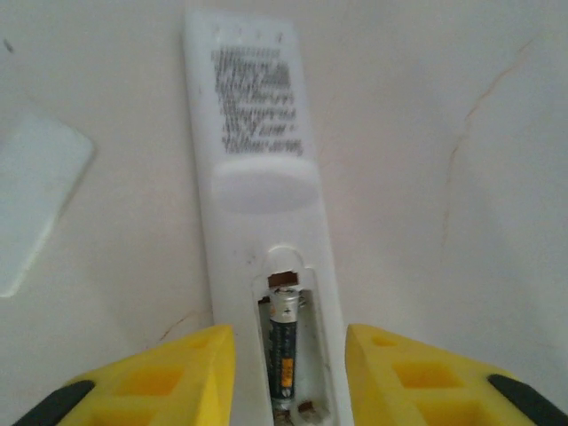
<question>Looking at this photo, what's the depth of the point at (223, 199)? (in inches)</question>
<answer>4.9 in</answer>
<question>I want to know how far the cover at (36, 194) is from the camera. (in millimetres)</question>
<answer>120 mm</answer>
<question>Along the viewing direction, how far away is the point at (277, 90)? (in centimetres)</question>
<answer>13.8 cm</answer>
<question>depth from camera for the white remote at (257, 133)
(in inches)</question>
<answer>5.2 in</answer>
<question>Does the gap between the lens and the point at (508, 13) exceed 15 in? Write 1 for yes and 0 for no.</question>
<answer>0</answer>
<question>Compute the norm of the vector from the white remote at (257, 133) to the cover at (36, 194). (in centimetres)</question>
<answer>8.0 cm</answer>
